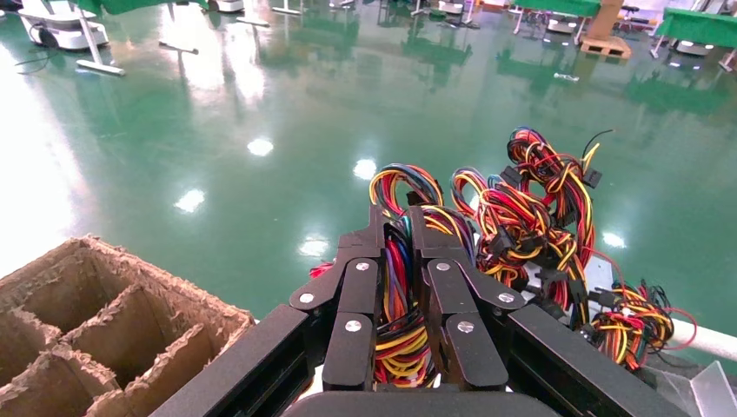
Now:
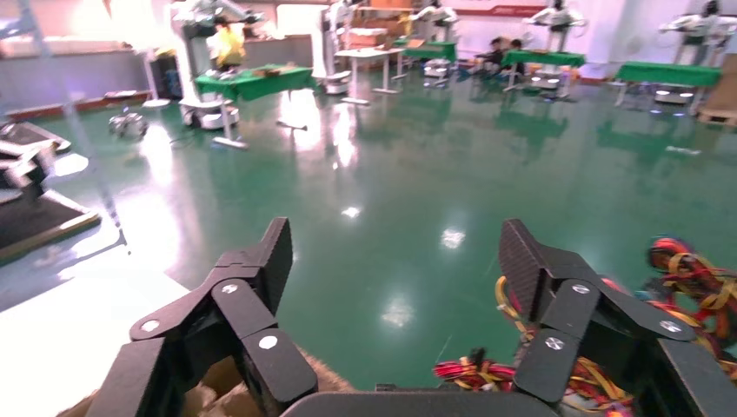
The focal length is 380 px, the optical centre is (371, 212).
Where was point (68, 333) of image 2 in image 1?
out of view
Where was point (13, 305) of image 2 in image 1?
out of view
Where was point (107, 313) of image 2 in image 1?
out of view
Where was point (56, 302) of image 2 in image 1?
out of view
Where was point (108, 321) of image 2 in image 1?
out of view
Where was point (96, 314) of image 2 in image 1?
out of view
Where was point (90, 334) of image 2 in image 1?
out of view
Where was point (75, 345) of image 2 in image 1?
out of view
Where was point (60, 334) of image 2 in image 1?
out of view
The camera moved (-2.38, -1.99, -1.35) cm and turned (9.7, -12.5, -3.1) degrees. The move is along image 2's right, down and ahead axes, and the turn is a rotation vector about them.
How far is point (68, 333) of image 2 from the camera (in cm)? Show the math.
Match in image 1: out of view, so can't triangulate
Estimated depth ≈ 78.1 cm
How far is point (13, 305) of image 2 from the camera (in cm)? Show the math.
Match in image 1: out of view, so can't triangulate
Estimated depth ≈ 84.9 cm
